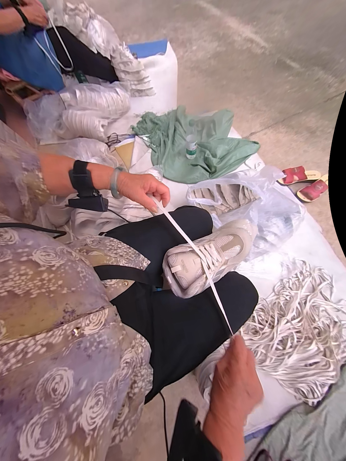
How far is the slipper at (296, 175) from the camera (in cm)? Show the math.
Edges: (277, 180), (321, 174)
True size across the line of sight: about 24.7 cm
Size in the image = sqrt((321 - 277)^2 + (180 - 174)^2) = 44 px
Focal length: about 150 px
Depth = focal length * true size / size in the image = 150 * 24.7 / 44 = 84.2 cm
